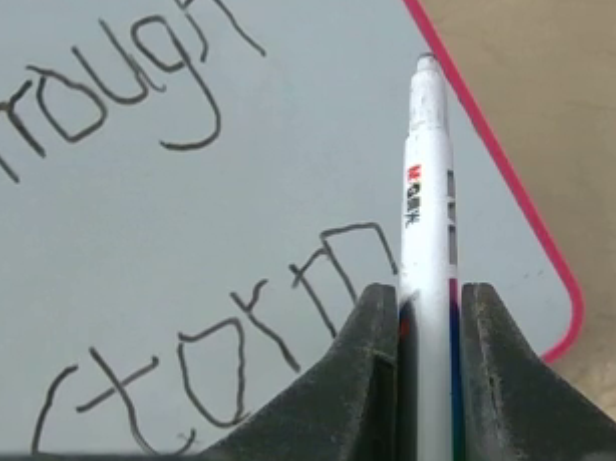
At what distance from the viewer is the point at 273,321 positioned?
383 millimetres

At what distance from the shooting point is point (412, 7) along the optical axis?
0.363 m

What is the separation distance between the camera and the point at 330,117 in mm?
368

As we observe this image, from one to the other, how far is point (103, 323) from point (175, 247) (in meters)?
0.043

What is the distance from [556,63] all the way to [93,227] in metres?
0.311

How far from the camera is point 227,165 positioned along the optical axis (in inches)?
14.43

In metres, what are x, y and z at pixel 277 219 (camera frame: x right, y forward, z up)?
(-0.011, 0.374, 0.005)

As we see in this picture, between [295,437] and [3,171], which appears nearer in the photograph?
[295,437]

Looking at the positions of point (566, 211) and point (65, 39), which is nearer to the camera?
point (65, 39)

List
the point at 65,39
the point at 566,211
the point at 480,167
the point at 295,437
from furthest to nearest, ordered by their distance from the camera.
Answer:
the point at 566,211 → the point at 480,167 → the point at 65,39 → the point at 295,437

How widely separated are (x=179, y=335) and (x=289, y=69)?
121 mm

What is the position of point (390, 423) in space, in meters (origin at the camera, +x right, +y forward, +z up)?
(0.008, 0.087, -0.019)

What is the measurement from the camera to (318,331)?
1.269ft

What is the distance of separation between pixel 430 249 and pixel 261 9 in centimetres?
22.9

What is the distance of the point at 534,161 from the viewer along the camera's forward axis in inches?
19.66

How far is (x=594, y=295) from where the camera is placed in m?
0.441

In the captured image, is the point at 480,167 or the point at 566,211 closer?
the point at 480,167

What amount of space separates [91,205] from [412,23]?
0.150 meters

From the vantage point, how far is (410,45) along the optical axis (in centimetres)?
36.6

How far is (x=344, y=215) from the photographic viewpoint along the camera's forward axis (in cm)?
37.7

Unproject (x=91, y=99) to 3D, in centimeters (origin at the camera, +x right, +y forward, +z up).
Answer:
(-8.2, 35.5, 5.1)

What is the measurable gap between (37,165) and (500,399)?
0.296 m

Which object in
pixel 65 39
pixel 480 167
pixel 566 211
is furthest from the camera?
pixel 566 211
